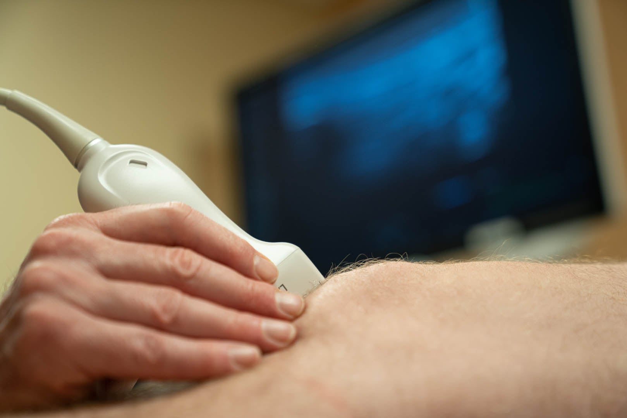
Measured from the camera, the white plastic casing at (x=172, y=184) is 32 centimeters away.
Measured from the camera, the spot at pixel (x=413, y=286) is 30 centimeters away.
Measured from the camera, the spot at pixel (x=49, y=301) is 27 centimeters away.
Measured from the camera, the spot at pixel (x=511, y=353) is 26 centimeters away.
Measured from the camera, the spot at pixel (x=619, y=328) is 29 centimeters away.
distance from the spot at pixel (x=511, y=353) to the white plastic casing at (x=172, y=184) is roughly 13 centimeters
